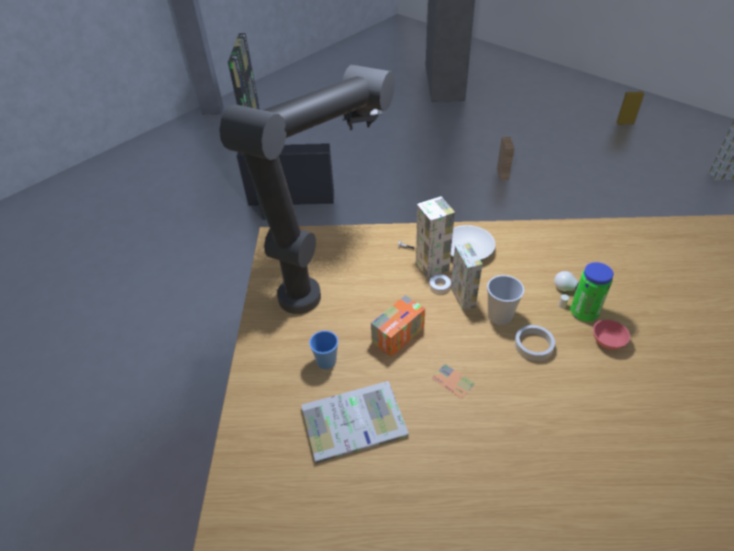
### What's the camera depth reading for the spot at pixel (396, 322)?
I'd say 1.35 m.

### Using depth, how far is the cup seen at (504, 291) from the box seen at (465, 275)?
Around 0.13 m, point to point.

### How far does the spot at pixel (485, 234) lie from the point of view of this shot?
About 1.63 m from the camera.

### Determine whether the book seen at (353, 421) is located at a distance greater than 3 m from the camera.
no

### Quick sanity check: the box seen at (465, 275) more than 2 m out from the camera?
no

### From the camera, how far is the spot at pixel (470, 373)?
It's roughly 1.33 m from the lens.

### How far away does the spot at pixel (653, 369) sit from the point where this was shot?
Around 1.32 m.

